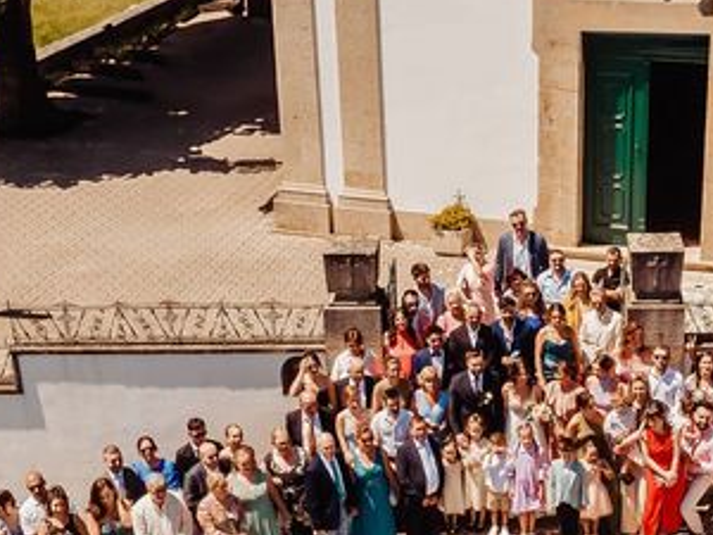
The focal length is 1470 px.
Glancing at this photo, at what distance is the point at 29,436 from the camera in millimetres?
14679

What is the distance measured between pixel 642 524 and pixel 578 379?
1.36m

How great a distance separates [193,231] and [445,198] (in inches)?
145

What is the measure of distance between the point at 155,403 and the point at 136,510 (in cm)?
283

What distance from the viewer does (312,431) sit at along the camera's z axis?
12425 mm

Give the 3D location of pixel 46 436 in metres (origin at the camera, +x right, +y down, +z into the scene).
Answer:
(-3.04, 1.66, 14.67)

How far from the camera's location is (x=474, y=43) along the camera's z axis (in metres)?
18.1

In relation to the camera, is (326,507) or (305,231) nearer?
(326,507)

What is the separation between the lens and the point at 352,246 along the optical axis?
14016 millimetres

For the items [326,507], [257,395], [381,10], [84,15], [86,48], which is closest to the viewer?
[326,507]

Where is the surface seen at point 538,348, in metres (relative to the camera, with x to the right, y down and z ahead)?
(1.64, 0.73, 13.19)

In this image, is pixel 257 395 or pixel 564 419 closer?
pixel 564 419

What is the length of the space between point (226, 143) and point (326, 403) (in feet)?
40.3

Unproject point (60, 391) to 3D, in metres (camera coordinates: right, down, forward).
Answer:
(-2.85, 1.20, 14.47)

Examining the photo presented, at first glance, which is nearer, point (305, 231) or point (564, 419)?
point (564, 419)

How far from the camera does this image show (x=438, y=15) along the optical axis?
18.2m

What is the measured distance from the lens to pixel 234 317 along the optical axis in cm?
1597

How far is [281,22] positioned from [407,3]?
1685mm

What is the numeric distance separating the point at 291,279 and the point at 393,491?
254 inches

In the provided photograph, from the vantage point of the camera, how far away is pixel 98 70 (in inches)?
1131

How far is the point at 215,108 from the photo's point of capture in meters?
26.8

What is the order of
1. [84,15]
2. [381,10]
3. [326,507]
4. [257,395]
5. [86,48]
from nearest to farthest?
[326,507] < [257,395] < [381,10] < [86,48] < [84,15]

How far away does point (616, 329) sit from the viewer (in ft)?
44.0
